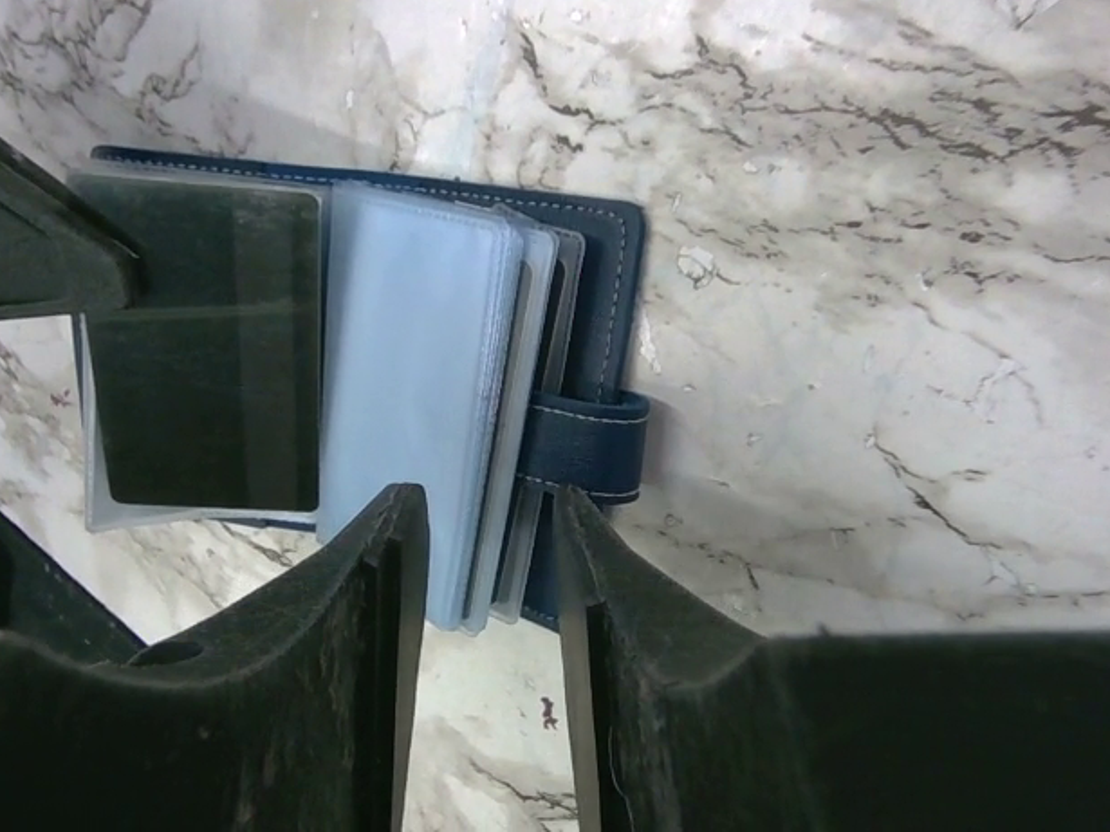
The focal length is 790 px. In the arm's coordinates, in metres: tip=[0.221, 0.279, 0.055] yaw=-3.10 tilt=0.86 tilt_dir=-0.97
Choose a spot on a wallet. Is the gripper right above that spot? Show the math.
Wallet: pixel (551, 394)
Spot straight below the gripper: (548, 474)
Error right in the image ≈ 0.000 m
Error up in the image ≈ 0.017 m
Image right, in the arm's axes = (cos(yaw), sin(yaw)) = (cos(-3.10), sin(-3.10)) = (-0.999, -0.042)
Image up, in the arm's axes = (-sin(yaw), cos(yaw)) = (0.042, -0.999)
Move = error right · image right + error up · image up = 0.000 · (-0.999, -0.042) + 0.017 · (0.042, -0.999) = (0.001, -0.017) m
Target = tip + move = (0.221, 0.279) + (0.001, -0.017) = (0.222, 0.262) m
Length of the move = √(0.001² + (-0.017)²) = 0.017 m
Lined up (within 0.02 m)? 0.017 < 0.02, so yes
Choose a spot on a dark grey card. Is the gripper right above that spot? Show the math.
Dark grey card: pixel (204, 358)
Spot straight below the gripper: (548, 474)
Error right in the image ≈ -0.078 m
Error up in the image ≈ 0.024 m
Image right, in the arm's axes = (cos(yaw), sin(yaw)) = (cos(-3.10), sin(-3.10)) = (-0.999, -0.042)
Image up, in the arm's axes = (-sin(yaw), cos(yaw)) = (0.042, -0.999)
Move = error right · image right + error up · image up = -0.078 · (-0.999, -0.042) + 0.024 · (0.042, -0.999) = (0.079, -0.021) m
Target = tip + move = (0.221, 0.279) + (0.079, -0.021) = (0.300, 0.258) m
Length of the move = √(0.079² + (-0.021)²) = 0.082 m
Lined up (within 0.02 m)? 0.082 ≥ 0.02, so no
